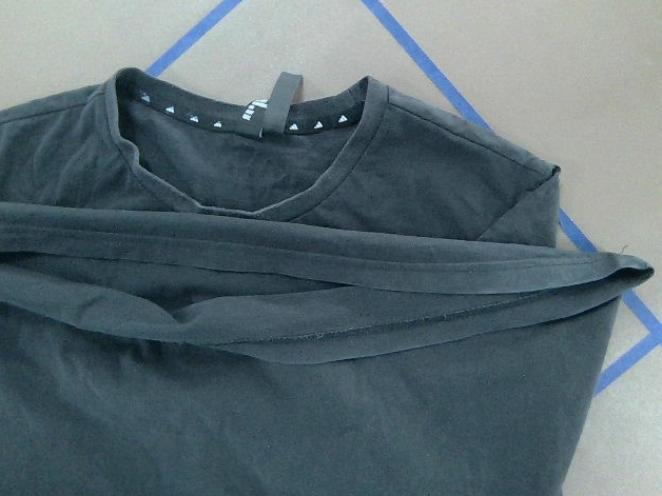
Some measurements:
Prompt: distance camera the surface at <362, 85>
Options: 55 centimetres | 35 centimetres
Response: 35 centimetres

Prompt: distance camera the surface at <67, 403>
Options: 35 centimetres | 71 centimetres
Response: 35 centimetres

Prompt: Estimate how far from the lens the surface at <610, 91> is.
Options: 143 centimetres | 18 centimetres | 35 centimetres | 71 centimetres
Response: 35 centimetres

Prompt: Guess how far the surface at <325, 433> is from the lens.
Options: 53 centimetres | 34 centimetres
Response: 34 centimetres

